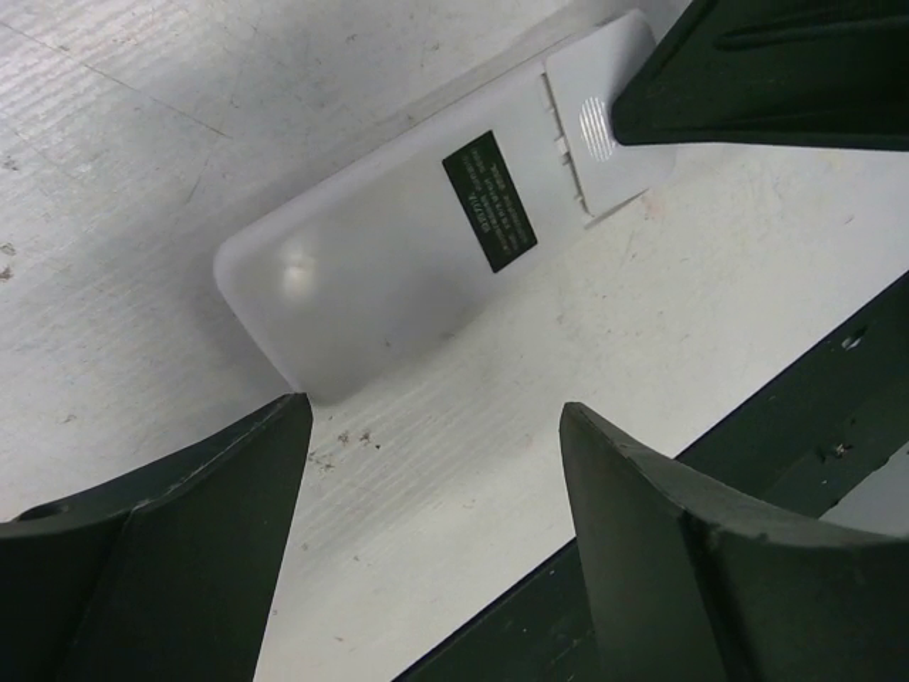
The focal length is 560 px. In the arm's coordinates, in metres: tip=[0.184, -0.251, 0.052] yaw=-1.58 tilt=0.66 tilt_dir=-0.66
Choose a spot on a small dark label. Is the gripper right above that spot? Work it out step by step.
Small dark label: at (477, 171)
Going straight down, the gripper lands at: (393, 367)
Offset right in the picture ~ 0.020 m
Offset up in the picture ~ 0.059 m
Picture right, in the arm's axes = (cos(yaw), sin(yaw)) = (cos(-1.58), sin(-1.58)) = (-0.009, -1.000)
Picture up, in the arm's axes = (-sin(yaw), cos(yaw)) = (1.000, -0.009)
Move = offset right * picture right + offset up * picture up = 0.020 * (-0.009, -1.000) + 0.059 * (1.000, -0.009) = (0.059, -0.021) m
Target = tip + move = (0.184, -0.251) + (0.059, -0.021) = (0.243, -0.272) m
Distance to move = sqrt(0.059**2 + (-0.021)**2) = 0.063 m
Lined up (within 0.02 m)? 0.063 >= 0.02, so no
